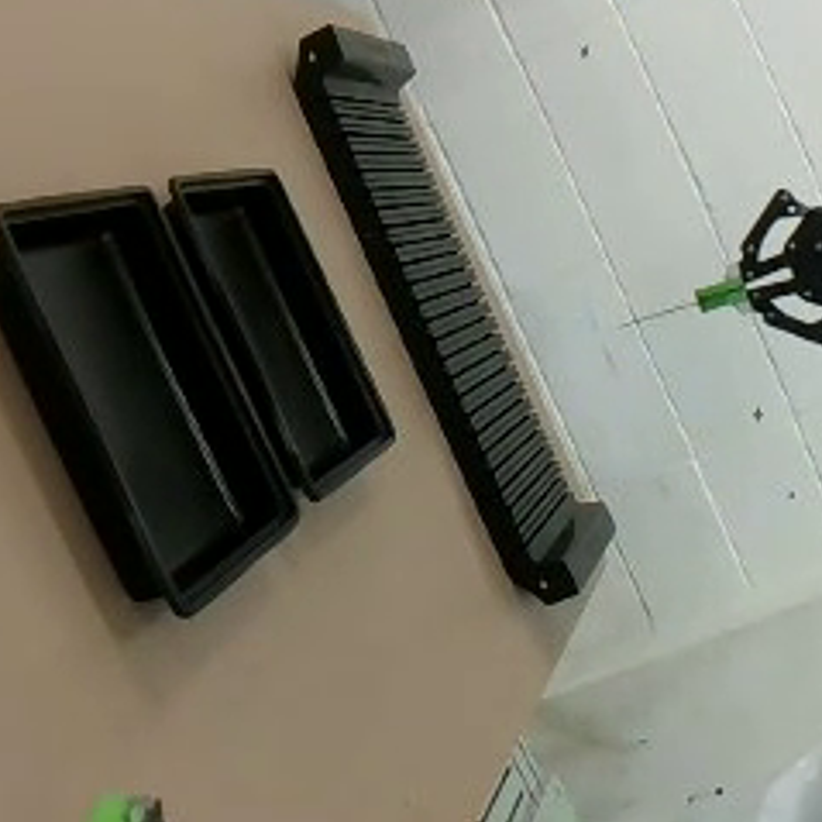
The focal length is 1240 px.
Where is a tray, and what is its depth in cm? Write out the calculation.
Pixel: (139, 393)
Endpoints: (49, 201), (225, 582)
Apparent size = sqrt((225 - 49)^2 + (582 - 201)^2) = 420 px
True size: about 18.8 cm
Depth = focal length * true size / apparent size = 1240 * 18.8 / 420 = 55.5 cm
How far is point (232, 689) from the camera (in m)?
0.556
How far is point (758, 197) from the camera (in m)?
2.037
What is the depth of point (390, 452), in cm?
83.1
